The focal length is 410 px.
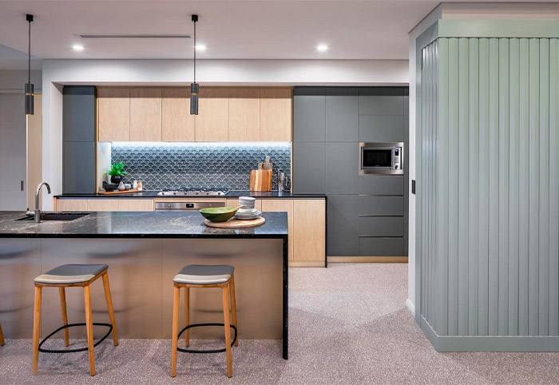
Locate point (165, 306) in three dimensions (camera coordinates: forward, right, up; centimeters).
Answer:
(295, -83, -83)

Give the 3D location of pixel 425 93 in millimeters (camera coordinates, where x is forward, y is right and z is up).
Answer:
(3131, 1126, 768)

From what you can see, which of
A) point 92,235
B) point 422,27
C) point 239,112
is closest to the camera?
point 92,235

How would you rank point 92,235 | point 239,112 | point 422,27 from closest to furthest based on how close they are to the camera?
point 92,235 < point 422,27 < point 239,112

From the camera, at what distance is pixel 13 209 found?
5.63 meters

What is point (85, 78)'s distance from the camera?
495cm

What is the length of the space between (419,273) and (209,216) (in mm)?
1750

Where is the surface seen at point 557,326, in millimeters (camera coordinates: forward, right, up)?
(2857, 1956, -943)

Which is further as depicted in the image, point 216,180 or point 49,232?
point 216,180

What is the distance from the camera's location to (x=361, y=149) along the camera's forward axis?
5.20 m

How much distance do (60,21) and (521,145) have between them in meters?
3.86

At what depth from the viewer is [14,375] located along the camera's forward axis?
2436mm

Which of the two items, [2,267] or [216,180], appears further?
[216,180]

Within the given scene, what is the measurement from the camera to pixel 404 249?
528 centimetres

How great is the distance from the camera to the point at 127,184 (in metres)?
5.54

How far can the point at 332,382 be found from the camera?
2402 mm

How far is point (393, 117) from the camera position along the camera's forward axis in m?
5.19

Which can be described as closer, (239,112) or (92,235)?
(92,235)

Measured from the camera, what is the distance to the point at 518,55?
111 inches

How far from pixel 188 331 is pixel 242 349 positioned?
15.9 inches

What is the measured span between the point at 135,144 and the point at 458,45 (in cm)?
431

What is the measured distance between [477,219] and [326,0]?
6.42 ft

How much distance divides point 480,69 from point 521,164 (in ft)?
2.34
